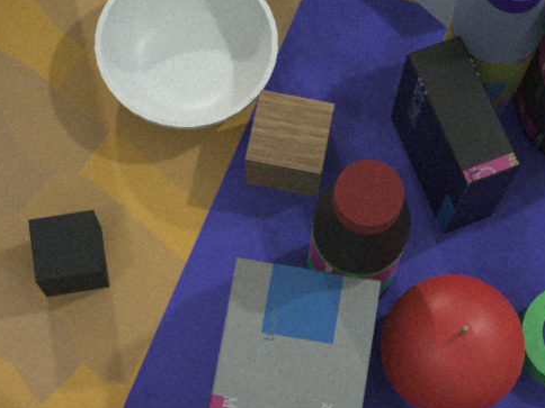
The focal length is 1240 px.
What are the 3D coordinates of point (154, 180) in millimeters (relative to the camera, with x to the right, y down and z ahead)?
(-63, -13, 672)

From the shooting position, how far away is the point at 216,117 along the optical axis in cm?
64.9

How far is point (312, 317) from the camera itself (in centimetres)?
57.2

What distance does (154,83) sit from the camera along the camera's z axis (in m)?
0.684

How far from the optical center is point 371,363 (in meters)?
0.641

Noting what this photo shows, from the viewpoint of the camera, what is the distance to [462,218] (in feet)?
2.113

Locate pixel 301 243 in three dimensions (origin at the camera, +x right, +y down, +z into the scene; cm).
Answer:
(1.5, 2.1, 66.1)

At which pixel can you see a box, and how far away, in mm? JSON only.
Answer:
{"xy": [289, 386], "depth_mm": 562}

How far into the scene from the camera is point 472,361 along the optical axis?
0.578 metres

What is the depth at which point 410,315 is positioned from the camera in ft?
1.939

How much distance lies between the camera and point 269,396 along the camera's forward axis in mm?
561
